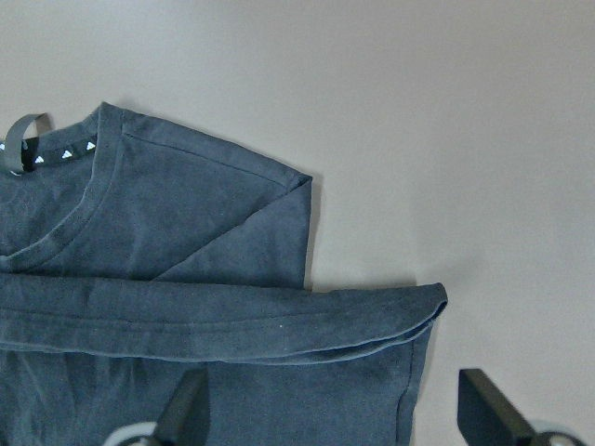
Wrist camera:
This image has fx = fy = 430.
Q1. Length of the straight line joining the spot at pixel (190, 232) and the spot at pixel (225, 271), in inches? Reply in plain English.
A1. The 3D distance between the spot at pixel (190, 232) and the spot at pixel (225, 271) comes to 1.4 inches.

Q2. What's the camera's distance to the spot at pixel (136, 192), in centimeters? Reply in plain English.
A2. Seen from the camera, the spot at pixel (136, 192) lies at a depth of 28.7 centimeters.

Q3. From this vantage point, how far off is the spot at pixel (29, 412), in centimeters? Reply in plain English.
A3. The spot at pixel (29, 412) appears at a camera distance of 30.0 centimeters.

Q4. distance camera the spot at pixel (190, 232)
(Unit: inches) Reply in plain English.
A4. The spot at pixel (190, 232) sits 11.2 inches from the camera.

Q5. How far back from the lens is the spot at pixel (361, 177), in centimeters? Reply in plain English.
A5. Seen from the camera, the spot at pixel (361, 177) lies at a depth of 28.5 centimeters.

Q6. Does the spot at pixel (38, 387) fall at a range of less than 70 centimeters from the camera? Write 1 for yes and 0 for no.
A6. 1

